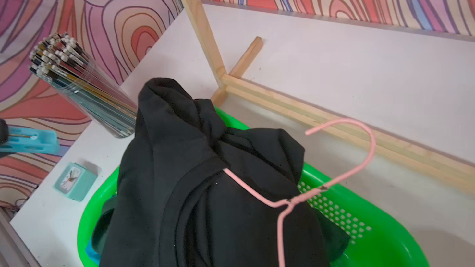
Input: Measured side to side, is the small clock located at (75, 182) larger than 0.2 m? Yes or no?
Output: no
